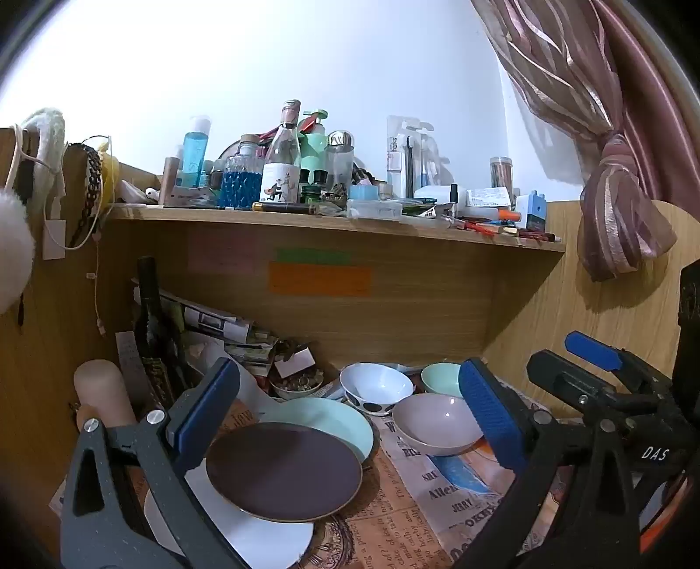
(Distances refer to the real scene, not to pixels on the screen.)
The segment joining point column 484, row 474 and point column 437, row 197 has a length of 44.0 cm.
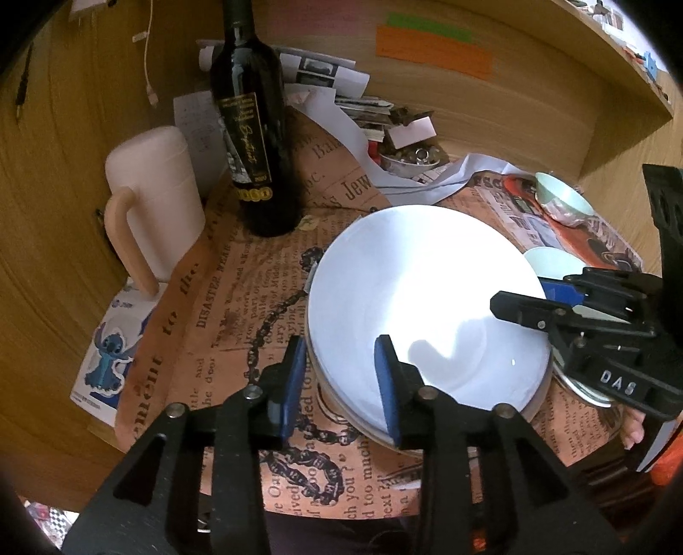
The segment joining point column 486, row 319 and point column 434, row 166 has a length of 29.1 cm.
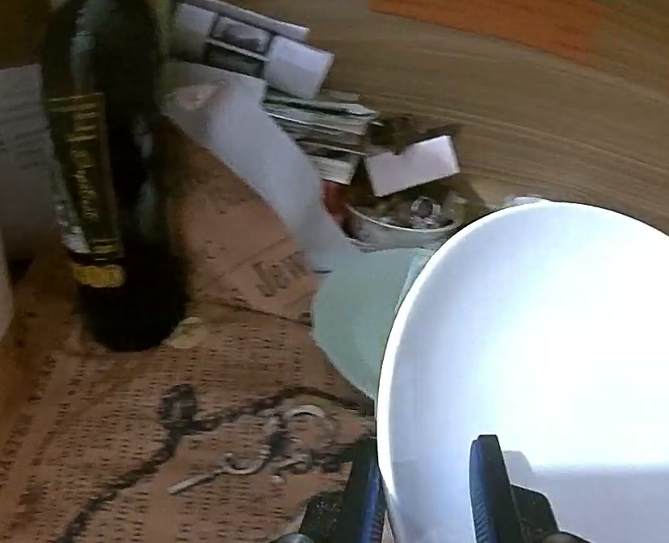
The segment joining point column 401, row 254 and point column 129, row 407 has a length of 23.3 cm.
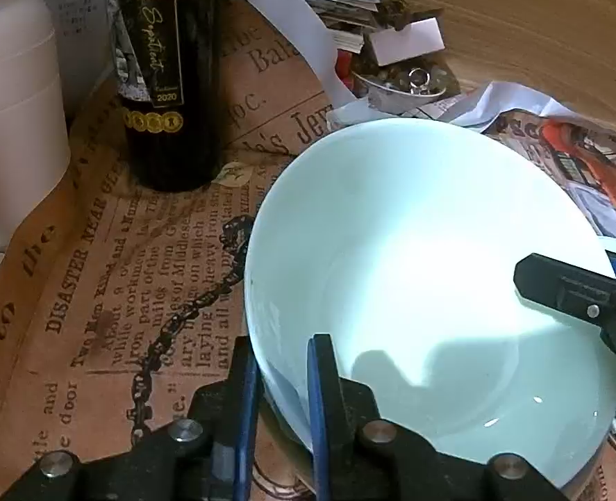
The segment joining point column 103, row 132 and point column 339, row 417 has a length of 27.9 cm.
